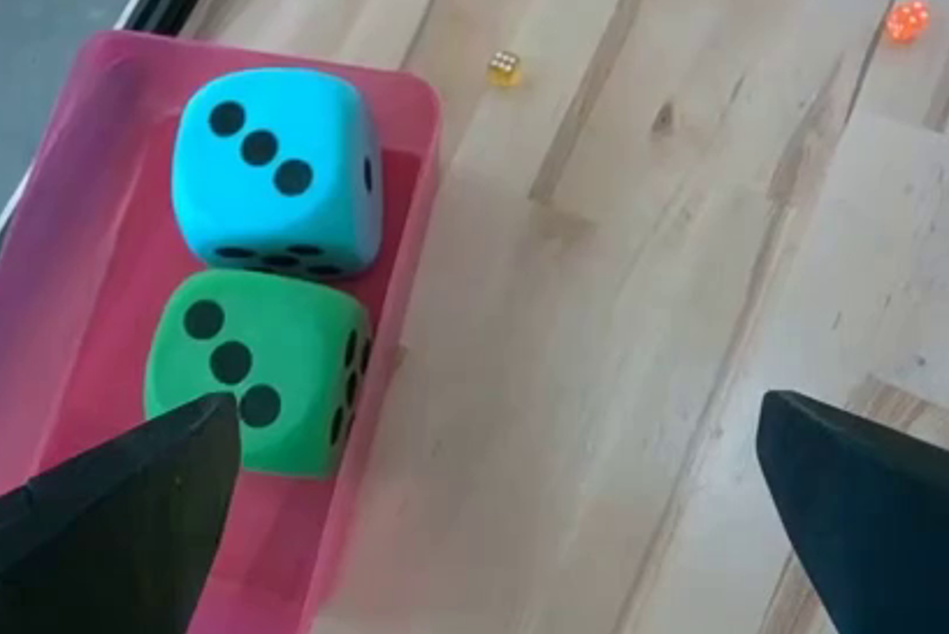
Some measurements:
Input: Does the green die near (x=263, y=365) appear somewhere other than right of the photo's centre?
Output: Yes
Input: A hand reaching in from which edge of the photo is less likely to knock the green die near (x=263, y=365), left or right?
Output: Right
